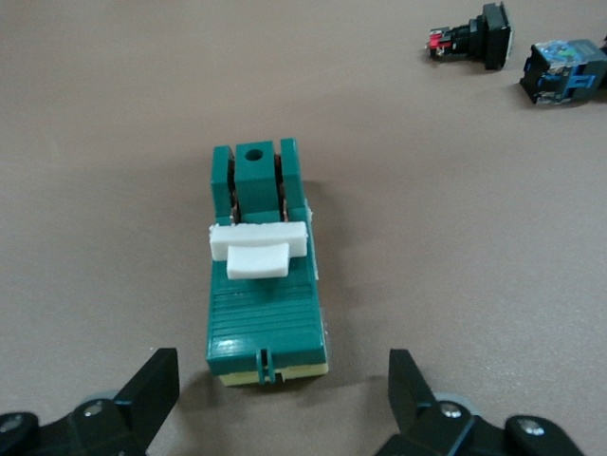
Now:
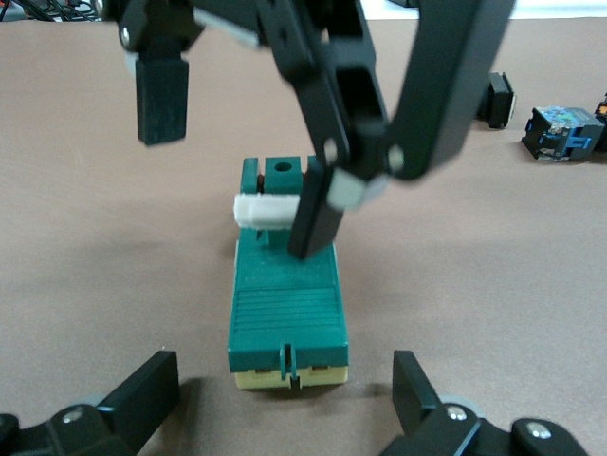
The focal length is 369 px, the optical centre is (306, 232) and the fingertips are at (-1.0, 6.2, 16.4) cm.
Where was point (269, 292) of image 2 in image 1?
[245, 294]
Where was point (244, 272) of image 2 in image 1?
[219, 275]
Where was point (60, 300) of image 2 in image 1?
[52, 307]
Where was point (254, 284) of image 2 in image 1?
[230, 287]
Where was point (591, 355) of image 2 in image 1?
[590, 336]
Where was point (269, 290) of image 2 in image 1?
[245, 292]
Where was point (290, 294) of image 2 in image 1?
[266, 296]
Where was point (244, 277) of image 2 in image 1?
[219, 280]
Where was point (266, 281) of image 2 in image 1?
[242, 283]
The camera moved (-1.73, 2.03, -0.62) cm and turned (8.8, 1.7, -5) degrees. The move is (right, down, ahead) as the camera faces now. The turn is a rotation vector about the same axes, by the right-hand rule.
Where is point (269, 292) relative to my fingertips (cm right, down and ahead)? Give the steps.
Same point in image 1: (245, 294)
Lens distortion: small
With the camera's turn undone = (245, 294) rotated by (-8.8, -1.7, 5) degrees = (223, 348)
Parallax in y = 348 - 292 = 56 px
Pixels from centre = 348 - 232 = 116 px
Depth = (focal length * move down - pixels from centre * move ahead) / parallax = (369 * 2.03 - 116 * (-0.62)) / 56 = (749.07 - (-71.92)) / 56 = 820.99 / 56 = 14.7 cm
Right of the camera = (x - centre x) * depth / focal length = (269 - 306) * 14.7 / 369 = -1.5 cm
Down from the camera = (y - centre y) * depth / focal length = (292 - 232) * 14.7 / 369 = 2.4 cm
Offset = (right, down, depth) - fingertips = (-1.5, 2.4, 14.7) - (-1.0, 6.2, 16.4) = (-0.5, -3.8, -1.7) cm
Between the fingers? no
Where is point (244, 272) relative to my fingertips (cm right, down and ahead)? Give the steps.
Same point in image 1: (219, 275)
Lens distortion: small
With the camera's turn undone = (219, 275) rotated by (-8.8, -1.7, 5) degrees = (199, 326)
Parallax in y = 326 - 272 = 54 px
Pixels from centre = 326 - 232 = 94 px
Depth = (focal length * move down - pixels from centre * move ahead) / parallax = (369 * 2.03 - 94 * (-0.62)) / 54 = (749.07 - (-58.28)) / 54 = 807.35 / 54 = 15.0 cm
Right of the camera = (x - centre x) * depth / focal length = (244 - 306) * 15.0 / 369 = -2.5 cm
Down from the camera = (y - centre y) * depth / focal length = (272 - 232) * 15.0 / 369 = 1.6 cm
Offset = (right, down, depth) - fingertips = (-2.5, 1.6, 15.0) - (-1.0, 6.2, 16.4) = (-1.5, -4.6, -1.4) cm
Between the fingers? no
